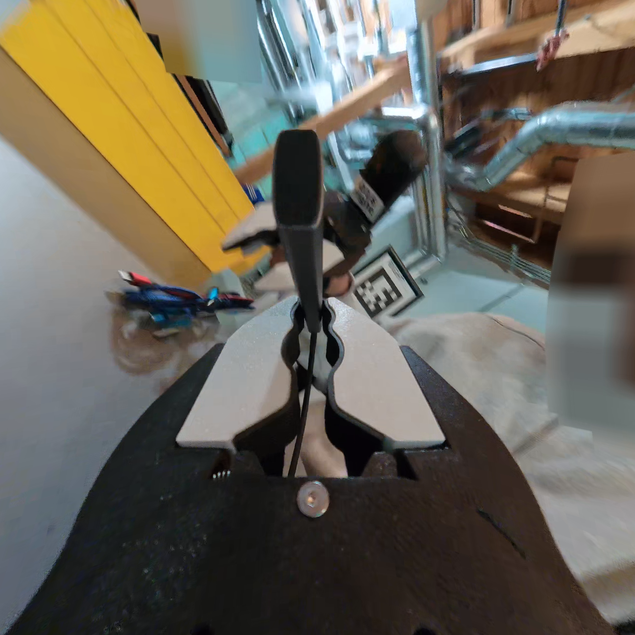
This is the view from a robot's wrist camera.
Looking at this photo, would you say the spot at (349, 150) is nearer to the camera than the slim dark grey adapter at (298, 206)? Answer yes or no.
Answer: no
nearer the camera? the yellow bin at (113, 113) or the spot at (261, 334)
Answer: spot at (261, 334)
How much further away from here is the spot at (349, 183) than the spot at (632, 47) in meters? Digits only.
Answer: 2.65
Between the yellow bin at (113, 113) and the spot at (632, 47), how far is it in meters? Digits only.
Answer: 3.09
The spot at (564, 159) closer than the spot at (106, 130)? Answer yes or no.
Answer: no
